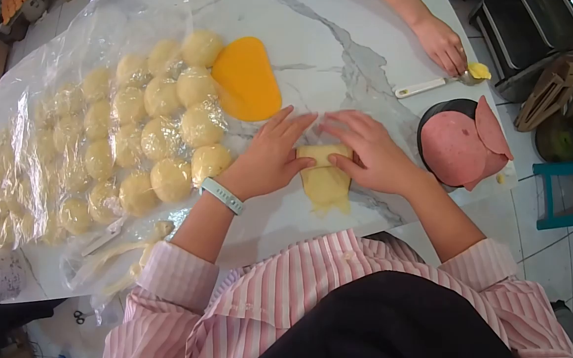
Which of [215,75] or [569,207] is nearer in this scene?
[215,75]

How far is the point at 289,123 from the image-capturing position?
41.4 centimetres

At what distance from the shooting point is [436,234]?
1.168 feet

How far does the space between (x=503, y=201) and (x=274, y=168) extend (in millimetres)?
1357

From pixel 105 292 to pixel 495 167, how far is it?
2.175 ft

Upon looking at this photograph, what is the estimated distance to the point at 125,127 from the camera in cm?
43.2

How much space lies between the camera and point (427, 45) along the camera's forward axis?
435mm

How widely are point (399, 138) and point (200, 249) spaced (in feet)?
1.080

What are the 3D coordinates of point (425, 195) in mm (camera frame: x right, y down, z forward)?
(176, 21, 360)

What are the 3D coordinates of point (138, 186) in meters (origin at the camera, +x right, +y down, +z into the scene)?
(-0.223, 0.010, 0.420)

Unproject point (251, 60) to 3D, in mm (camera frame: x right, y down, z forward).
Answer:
(-60, -191, 468)

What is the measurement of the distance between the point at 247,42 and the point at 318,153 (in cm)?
22.7

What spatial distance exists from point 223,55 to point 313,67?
0.151 m

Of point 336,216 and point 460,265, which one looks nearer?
point 460,265

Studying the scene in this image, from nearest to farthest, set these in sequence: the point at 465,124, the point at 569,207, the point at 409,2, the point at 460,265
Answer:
the point at 460,265 < the point at 465,124 < the point at 409,2 < the point at 569,207

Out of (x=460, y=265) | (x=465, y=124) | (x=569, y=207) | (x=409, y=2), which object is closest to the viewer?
(x=460, y=265)

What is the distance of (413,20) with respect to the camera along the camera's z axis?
43.4 cm

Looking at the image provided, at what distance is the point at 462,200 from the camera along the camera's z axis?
124.5 centimetres

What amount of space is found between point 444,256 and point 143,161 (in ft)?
1.478

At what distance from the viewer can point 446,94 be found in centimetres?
44.3

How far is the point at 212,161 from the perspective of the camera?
1.385 ft

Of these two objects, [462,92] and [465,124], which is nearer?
[465,124]

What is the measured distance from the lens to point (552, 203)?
1.157 meters
